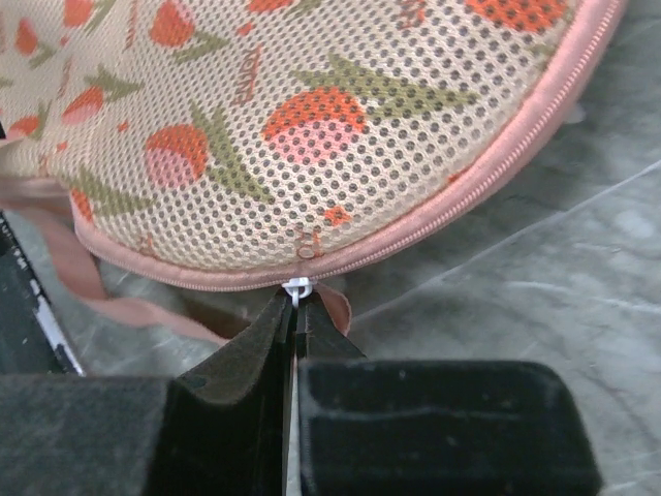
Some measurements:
Ranking the spot at (357, 276) and the spot at (234, 229) by depth, the farther comes out as the spot at (357, 276).
Checking the spot at (425, 241) against the spot at (605, 194), the one with less depth is the spot at (605, 194).
For the spot at (107, 27) versus the spot at (648, 92), closer to the camera is the spot at (648, 92).
The spot at (378, 283) is at a depth of 165 mm.
Going straight from the spot at (605, 194) to the spot at (107, 27) covers 201 mm.
